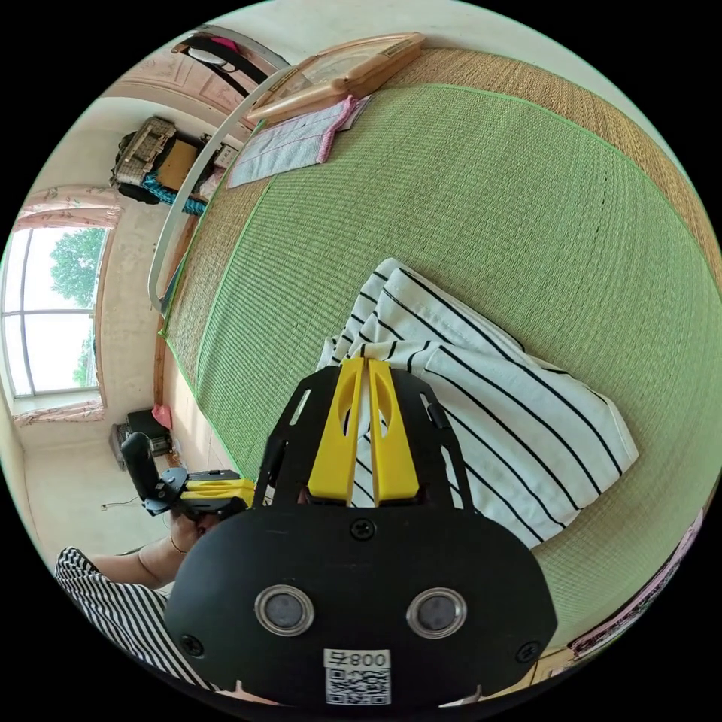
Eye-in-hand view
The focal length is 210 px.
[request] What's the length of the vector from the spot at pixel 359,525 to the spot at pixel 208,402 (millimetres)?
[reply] About 488mm
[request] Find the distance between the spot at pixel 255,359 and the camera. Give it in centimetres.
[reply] About 31.4cm
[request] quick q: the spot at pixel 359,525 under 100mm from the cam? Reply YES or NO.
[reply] YES
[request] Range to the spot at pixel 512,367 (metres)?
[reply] About 0.142m
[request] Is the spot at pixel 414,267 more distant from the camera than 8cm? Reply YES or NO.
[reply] YES
